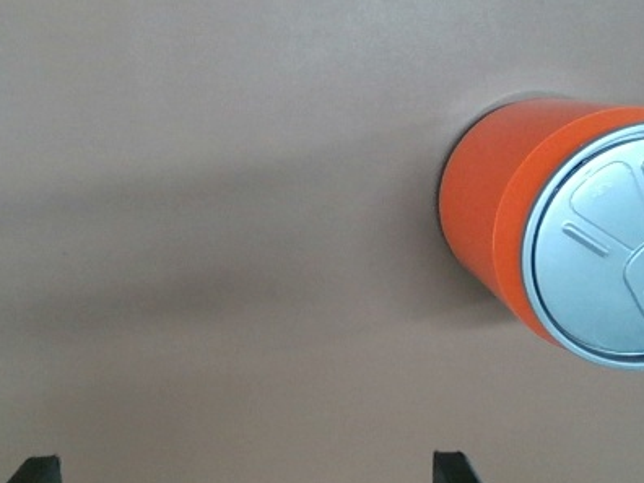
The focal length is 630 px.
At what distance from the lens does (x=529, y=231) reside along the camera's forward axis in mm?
409

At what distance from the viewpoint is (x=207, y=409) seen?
0.655 metres

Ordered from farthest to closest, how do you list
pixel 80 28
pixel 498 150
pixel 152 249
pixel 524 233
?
pixel 152 249 → pixel 80 28 → pixel 498 150 → pixel 524 233

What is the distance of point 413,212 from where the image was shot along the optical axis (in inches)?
24.01

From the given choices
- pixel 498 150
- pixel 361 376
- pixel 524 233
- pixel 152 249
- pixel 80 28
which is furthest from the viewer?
pixel 361 376

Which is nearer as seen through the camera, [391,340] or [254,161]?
[254,161]

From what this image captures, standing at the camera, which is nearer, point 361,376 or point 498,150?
point 498,150

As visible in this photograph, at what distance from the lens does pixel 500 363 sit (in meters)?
0.654

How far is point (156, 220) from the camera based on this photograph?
601mm

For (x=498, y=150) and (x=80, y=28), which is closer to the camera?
(x=498, y=150)

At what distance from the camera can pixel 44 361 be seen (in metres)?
0.635

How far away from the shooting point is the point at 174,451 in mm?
667

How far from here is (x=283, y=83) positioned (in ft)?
1.882

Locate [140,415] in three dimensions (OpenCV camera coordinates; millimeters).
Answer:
(-191, 183, 654)

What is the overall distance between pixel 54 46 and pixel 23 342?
0.296 metres

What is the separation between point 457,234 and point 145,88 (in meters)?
0.310

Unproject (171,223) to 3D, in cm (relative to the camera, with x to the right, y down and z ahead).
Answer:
(-14.6, -1.7, 60.3)

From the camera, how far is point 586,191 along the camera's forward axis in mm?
399

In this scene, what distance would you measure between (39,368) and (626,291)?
54.5 centimetres

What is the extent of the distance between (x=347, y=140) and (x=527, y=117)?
165 mm

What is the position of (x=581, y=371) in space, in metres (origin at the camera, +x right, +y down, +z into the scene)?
(0.266, 0.134, 0.660)

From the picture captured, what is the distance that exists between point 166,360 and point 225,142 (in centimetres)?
23.2

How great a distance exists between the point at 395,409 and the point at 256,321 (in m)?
0.175
